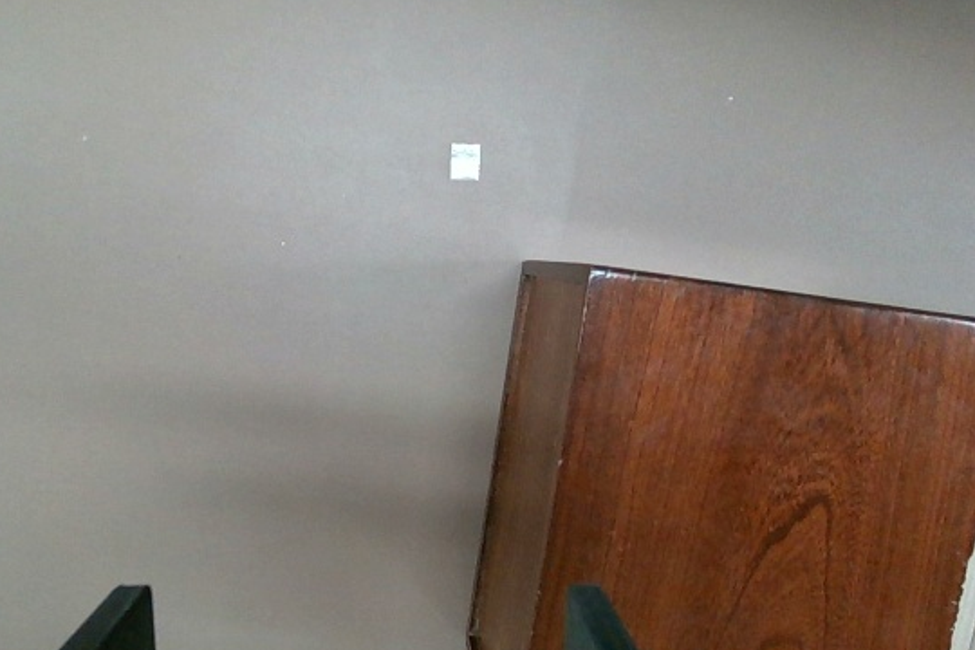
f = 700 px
Operator: Looking at this frame, how far are the fingertips from the wooden box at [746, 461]? [millimetres]
Robot: Approximately 315 millimeters
